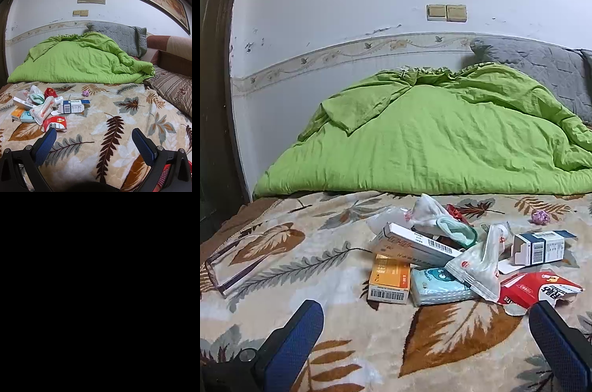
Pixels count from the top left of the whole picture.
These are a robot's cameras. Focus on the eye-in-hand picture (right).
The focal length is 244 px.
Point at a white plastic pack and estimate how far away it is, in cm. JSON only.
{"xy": [478, 267], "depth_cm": 27.4}
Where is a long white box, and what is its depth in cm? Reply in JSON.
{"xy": [420, 241], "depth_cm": 27.3}
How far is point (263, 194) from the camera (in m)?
0.62
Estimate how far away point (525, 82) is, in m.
0.70
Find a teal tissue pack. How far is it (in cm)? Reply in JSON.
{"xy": [436, 287], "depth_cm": 26.9}
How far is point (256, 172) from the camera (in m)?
0.98
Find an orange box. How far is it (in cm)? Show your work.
Pixel: (389, 281)
Opposite edges: (370, 277), (410, 281)
Apparent span = √((410 - 370)² + (281 - 277)²) = 40 px
Real span ≈ 4.6 cm
Distance = focal length · real span / apparent span = 244 · 4.6 / 40 = 28.1 cm
